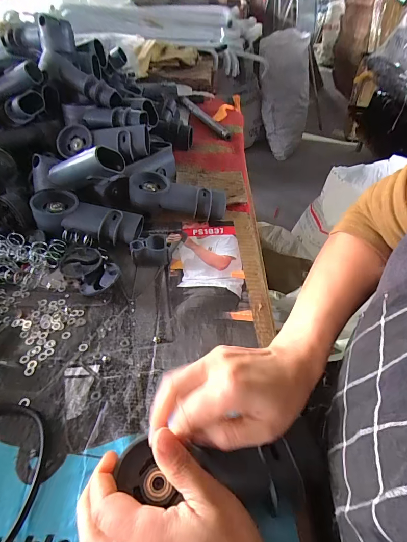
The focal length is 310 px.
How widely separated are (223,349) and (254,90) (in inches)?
94.03

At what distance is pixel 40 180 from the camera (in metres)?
0.48

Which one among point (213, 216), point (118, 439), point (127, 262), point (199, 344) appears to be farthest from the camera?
point (213, 216)

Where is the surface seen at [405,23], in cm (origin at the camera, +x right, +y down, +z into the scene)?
(133.2, -163.5, 202.4)

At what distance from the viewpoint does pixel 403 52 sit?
2088 millimetres

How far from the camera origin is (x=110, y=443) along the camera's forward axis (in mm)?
286

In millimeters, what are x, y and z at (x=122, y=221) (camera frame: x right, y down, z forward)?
(-125, -77, 472)

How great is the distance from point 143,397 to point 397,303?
0.25m

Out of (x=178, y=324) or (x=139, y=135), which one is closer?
(x=178, y=324)

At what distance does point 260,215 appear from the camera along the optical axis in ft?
6.56

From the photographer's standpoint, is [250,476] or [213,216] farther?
[213,216]

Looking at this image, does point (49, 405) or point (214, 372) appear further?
point (49, 405)

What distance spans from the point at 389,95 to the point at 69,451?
2661mm

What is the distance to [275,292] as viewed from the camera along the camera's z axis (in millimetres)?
909

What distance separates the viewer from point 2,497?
25.3 centimetres

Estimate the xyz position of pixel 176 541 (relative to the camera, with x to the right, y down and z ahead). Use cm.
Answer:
(-1.6, 15.8, 17.9)

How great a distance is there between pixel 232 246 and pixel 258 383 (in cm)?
28.6

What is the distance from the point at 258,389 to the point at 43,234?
1.293ft

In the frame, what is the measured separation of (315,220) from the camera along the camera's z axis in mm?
1031

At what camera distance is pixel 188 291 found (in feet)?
1.38

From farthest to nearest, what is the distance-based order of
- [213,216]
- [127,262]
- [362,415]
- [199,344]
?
1. [213,216]
2. [127,262]
3. [199,344]
4. [362,415]

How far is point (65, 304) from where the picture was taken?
0.40 meters

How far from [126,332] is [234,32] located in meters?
1.60
